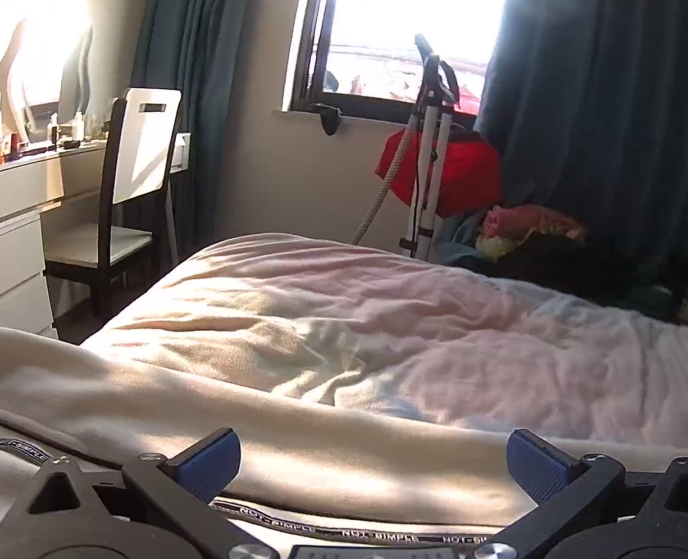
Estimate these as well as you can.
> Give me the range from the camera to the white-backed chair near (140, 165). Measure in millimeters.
1206 mm
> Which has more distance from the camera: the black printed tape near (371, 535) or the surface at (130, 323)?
The surface at (130, 323)
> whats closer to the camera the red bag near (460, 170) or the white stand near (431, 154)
The white stand
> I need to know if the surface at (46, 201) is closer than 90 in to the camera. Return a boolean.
True
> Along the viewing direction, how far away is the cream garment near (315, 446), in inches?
10 in
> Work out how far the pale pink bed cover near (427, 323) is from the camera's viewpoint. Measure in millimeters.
496 mm
